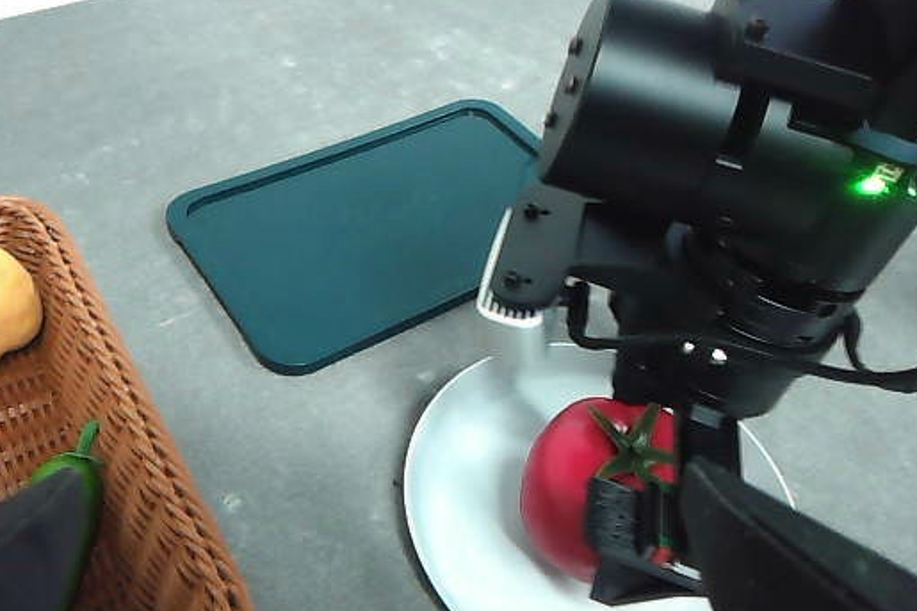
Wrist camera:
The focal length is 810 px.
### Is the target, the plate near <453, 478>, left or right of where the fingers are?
Right

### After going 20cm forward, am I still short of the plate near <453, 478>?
Yes

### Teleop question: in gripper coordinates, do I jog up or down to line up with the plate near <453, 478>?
Down

